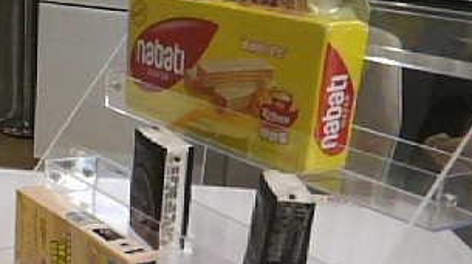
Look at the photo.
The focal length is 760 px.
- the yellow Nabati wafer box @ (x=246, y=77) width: 9.2 centimetres.
